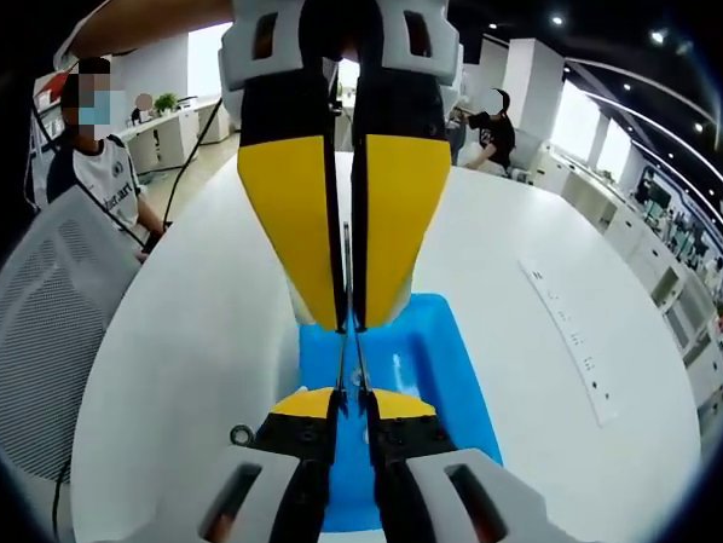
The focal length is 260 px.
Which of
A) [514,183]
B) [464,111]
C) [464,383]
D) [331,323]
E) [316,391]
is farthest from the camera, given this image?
[464,111]

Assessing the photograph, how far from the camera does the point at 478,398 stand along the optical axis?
0.478ft

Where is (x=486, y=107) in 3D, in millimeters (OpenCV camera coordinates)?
(981, -1281, 1511)

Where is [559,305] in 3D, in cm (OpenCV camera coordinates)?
(29.8, 5.0, 29.8)

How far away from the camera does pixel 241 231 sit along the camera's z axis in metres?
0.34

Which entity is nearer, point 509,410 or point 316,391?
point 316,391

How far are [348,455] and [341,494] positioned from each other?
0.105 ft

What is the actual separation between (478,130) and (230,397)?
94.81 inches

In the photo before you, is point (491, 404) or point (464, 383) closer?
point (464, 383)

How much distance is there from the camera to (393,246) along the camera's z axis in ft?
0.19

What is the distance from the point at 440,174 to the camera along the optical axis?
0.05 metres

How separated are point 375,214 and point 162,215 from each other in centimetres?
234.6

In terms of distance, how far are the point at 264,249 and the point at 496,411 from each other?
0.32 m

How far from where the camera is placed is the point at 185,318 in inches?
8.57

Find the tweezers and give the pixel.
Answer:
(343, 357)

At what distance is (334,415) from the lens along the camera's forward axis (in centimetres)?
8.2

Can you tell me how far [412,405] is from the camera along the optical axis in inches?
3.37

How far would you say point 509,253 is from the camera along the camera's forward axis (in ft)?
1.25
